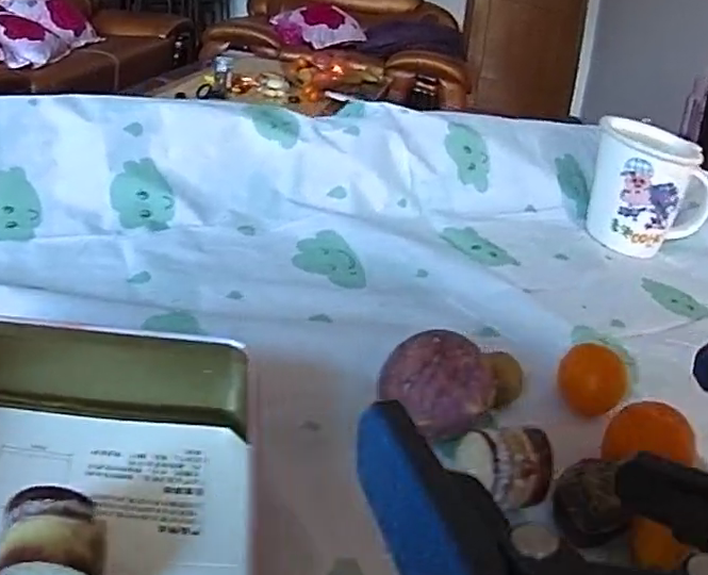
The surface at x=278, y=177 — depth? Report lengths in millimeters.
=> 471 millimeters or so.
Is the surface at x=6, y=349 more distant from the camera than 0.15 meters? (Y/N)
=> Y
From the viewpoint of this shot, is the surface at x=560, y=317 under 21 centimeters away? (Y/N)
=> N
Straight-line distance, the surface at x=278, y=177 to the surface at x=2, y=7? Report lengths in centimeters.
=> 274.4 centimeters
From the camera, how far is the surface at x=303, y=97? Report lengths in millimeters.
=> Looks like 2084 millimeters.
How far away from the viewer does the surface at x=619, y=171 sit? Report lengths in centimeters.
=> That's 50.1 centimeters.
